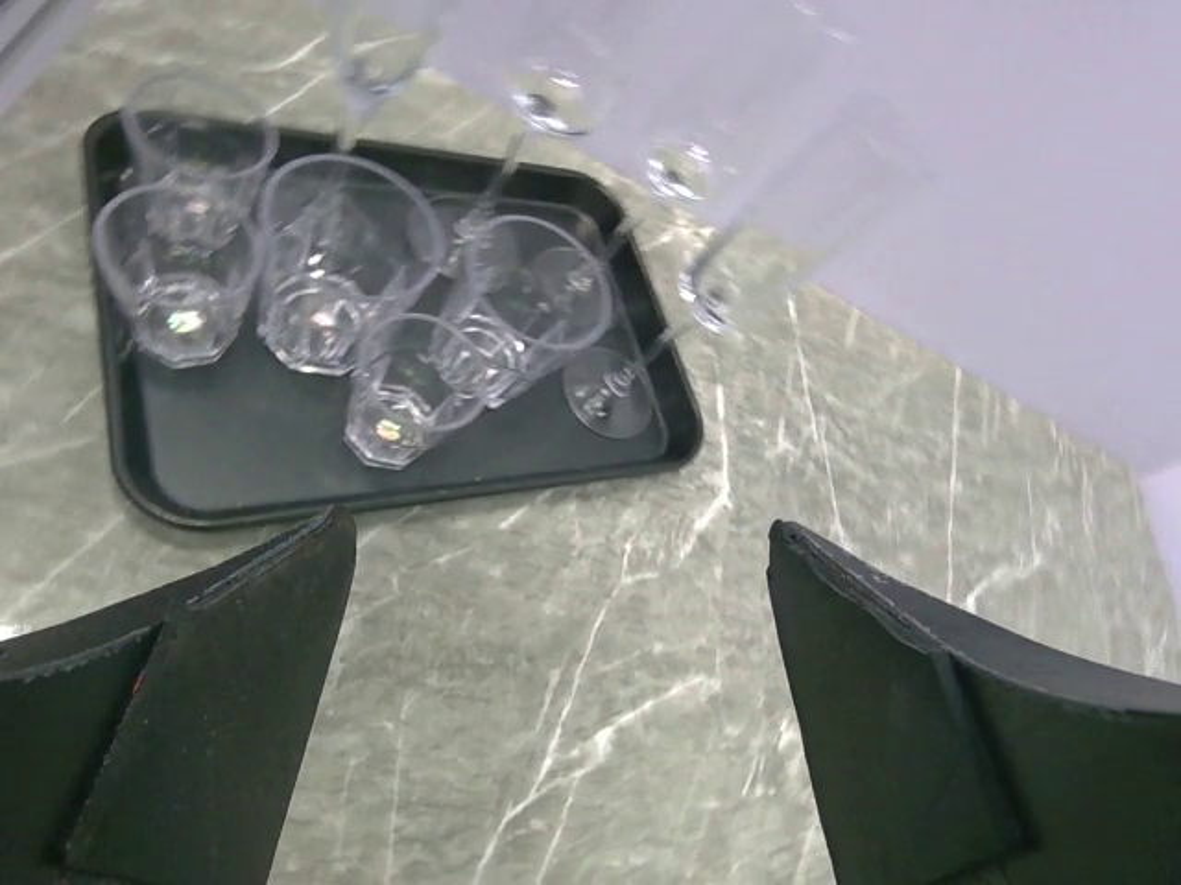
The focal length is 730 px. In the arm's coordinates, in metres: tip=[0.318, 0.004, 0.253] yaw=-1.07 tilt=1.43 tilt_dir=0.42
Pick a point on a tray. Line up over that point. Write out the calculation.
Tray: at (227, 443)
Where the gripper would land: (322, 710)
Offset right in the image ~ -0.071 m
Offset up in the image ~ 0.119 m
Image right, in the arm's axes = (cos(yaw), sin(yaw)) = (cos(-1.07), sin(-1.07)) = (0.480, -0.877)
Image up, in the arm's axes = (-sin(yaw), cos(yaw)) = (0.877, 0.480)
Move = offset right * image right + offset up * image up = -0.071 * (0.480, -0.877) + 0.119 * (0.877, 0.480) = (0.070, 0.119) m
New position = tip + move = (0.318, 0.004) + (0.070, 0.119) = (0.388, 0.123) m
Length of the move = sqrt(0.070**2 + 0.119**2) = 0.138 m
Already lined up (within 0.02 m)? 0.138 >= 0.02, so no
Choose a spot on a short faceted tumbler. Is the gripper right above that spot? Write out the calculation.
Short faceted tumbler: at (181, 294)
Where the gripper would land: (322, 710)
Offset right in the image ~ -0.111 m
Offset up in the image ~ 0.186 m
Image right, in the arm's axes = (cos(yaw), sin(yaw)) = (cos(-1.07), sin(-1.07)) = (0.480, -0.877)
Image up, in the arm's axes = (-sin(yaw), cos(yaw)) = (0.877, 0.480)
Move = offset right * image right + offset up * image up = -0.111 * (0.480, -0.877) + 0.186 * (0.877, 0.480) = (0.110, 0.187) m
New position = tip + move = (0.318, 0.004) + (0.110, 0.187) = (0.428, 0.191) m
Length of the move = sqrt(0.110**2 + 0.187**2) = 0.217 m
Lined up (within 0.02 m)? 0.217 >= 0.02, so no
